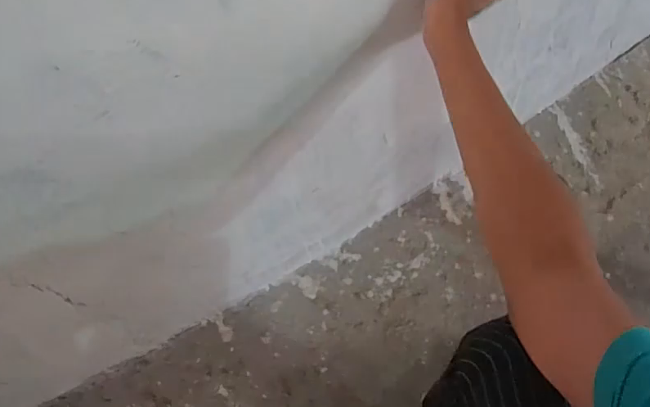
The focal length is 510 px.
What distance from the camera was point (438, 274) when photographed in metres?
0.84

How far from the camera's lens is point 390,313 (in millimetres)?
823

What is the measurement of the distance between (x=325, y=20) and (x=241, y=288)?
0.51 m

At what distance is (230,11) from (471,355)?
0.32 m

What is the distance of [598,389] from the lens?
24.3 cm

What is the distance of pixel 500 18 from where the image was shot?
1.864 feet

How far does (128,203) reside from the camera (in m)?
0.48

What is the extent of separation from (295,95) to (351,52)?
0.230 feet

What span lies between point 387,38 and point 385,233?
0.45m

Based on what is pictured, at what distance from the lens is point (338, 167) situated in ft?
2.17

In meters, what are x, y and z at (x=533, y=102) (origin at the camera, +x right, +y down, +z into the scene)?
(0.387, -0.181, 0.864)

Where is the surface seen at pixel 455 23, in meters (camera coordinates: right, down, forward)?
(0.117, -0.160, 0.421)

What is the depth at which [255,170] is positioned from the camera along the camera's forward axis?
564 millimetres

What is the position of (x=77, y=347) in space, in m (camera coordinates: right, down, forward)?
(-0.369, 0.224, 0.668)

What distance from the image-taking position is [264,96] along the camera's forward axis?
469 mm

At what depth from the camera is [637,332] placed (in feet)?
0.81
